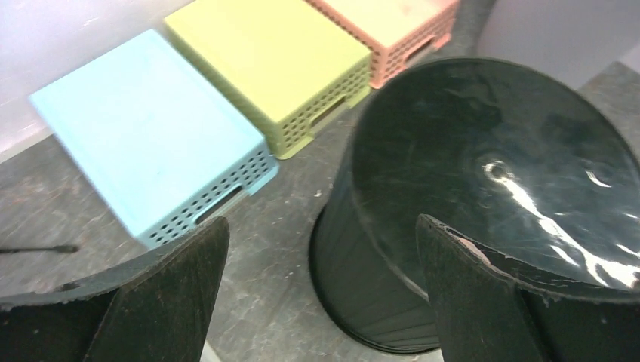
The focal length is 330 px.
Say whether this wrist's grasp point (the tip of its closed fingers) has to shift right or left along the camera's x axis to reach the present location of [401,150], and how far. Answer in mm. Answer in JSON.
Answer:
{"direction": "right", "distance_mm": 49}

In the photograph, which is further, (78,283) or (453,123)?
(453,123)

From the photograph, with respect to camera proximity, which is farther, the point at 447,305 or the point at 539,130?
the point at 539,130

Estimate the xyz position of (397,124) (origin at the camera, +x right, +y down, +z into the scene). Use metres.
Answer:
(0.046, -0.036, 0.206)

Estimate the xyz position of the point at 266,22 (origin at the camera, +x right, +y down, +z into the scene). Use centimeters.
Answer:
(-9.1, -24.6, 50.0)

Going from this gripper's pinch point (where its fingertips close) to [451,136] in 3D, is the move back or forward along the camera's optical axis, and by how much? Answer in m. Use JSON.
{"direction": "forward", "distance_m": 0.059}

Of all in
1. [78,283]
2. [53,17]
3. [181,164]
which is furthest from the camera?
[53,17]

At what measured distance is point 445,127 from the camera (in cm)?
21.0

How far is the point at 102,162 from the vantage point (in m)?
0.39

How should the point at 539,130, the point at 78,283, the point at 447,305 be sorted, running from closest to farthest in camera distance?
the point at 78,283 < the point at 447,305 < the point at 539,130

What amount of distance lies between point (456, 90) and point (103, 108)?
0.43 metres

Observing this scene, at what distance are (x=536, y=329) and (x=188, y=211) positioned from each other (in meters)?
0.40

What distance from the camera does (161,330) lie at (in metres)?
0.09

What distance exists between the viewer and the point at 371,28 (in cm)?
50.1

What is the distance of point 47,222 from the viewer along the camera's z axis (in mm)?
445

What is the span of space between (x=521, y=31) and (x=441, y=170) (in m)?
0.43

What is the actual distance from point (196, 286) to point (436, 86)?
189 mm

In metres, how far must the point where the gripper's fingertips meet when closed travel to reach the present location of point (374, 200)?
0.05

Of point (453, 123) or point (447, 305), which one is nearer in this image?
point (447, 305)

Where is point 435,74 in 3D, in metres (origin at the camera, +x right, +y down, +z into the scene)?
(0.074, -0.073, 0.220)

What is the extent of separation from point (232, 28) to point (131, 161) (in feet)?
0.82

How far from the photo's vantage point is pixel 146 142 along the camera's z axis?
40.6 cm

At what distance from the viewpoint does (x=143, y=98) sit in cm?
43.3

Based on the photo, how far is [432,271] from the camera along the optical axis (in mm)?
125

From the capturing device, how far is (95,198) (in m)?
0.46

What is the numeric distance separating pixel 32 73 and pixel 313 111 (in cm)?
40.1

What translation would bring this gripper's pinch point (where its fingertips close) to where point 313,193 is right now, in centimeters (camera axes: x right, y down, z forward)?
(-1.5, -0.2, 32.8)
